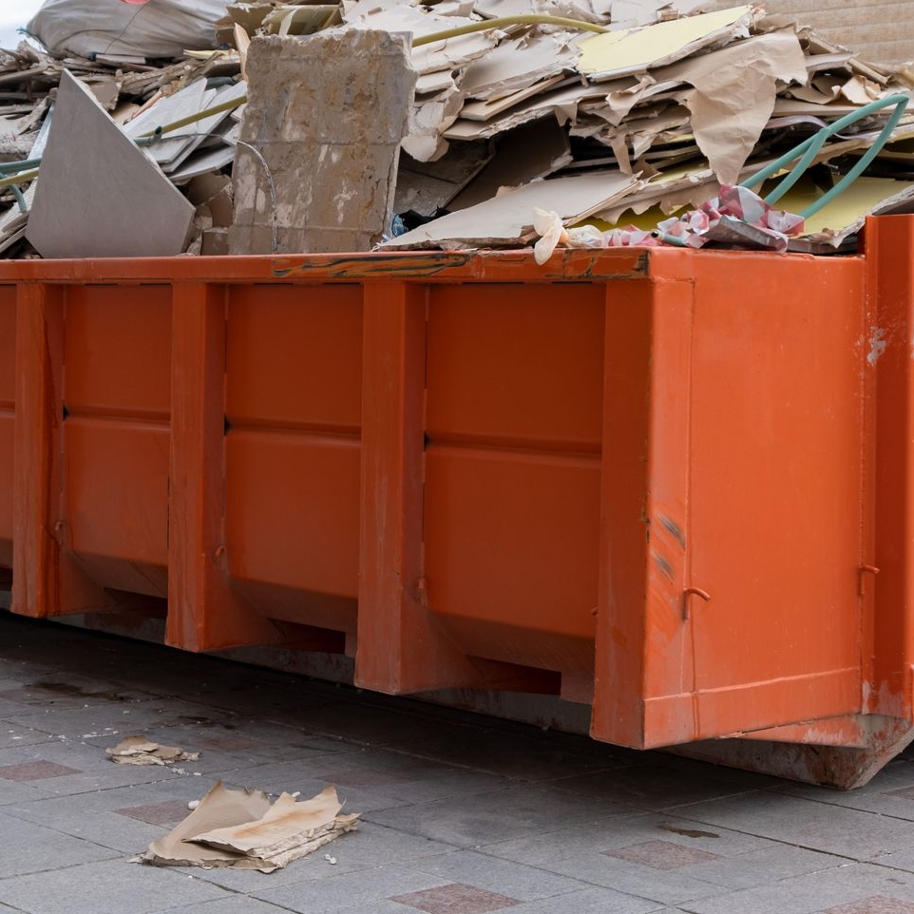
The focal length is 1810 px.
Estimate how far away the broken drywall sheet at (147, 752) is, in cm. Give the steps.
Endpoints: (106, 749), (199, 755)
Real size: about 28.0 cm
Apparent size = sqrt((199 - 106)^2 + (755 - 749)^2) = 93 px
Depth = focal length * real size / apparent size = 1810 * 28.0 / 93 = 544.9 cm
